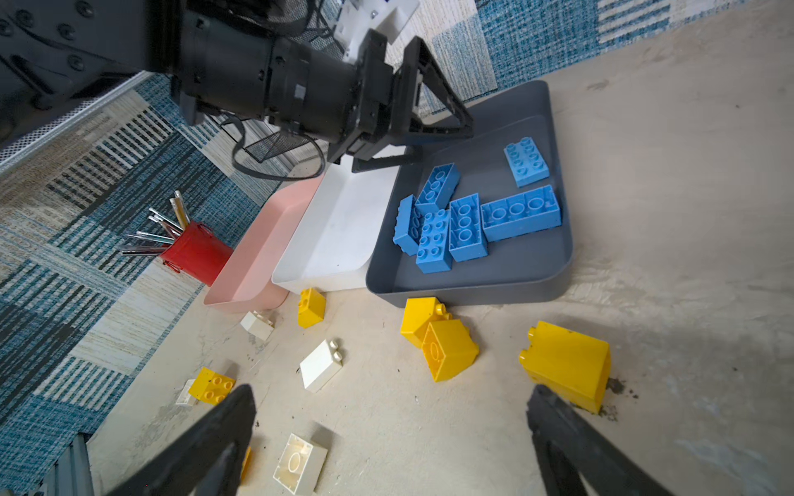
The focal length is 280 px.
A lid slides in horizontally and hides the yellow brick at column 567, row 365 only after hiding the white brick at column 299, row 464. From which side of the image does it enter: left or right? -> Left
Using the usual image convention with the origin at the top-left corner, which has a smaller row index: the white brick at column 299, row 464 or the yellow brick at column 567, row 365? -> The yellow brick
